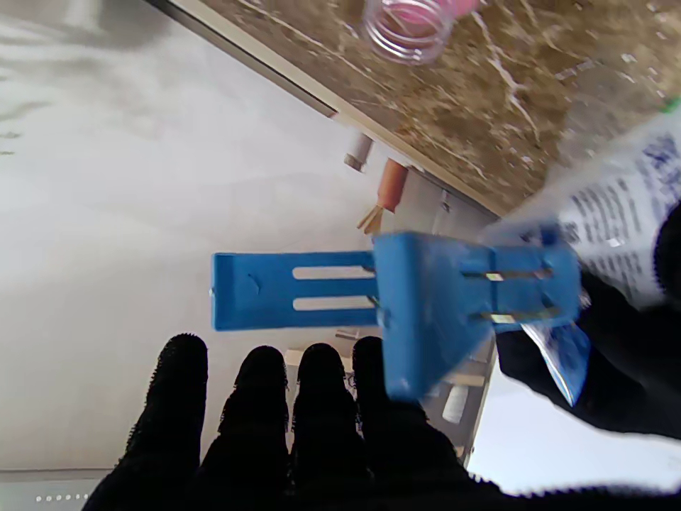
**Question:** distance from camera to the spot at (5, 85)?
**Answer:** 42.8 centimetres.

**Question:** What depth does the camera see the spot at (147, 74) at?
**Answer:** 51.9 centimetres.

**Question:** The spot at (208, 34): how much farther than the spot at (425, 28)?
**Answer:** 16.1 centimetres.

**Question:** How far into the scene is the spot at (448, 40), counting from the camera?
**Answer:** 39.8 centimetres.

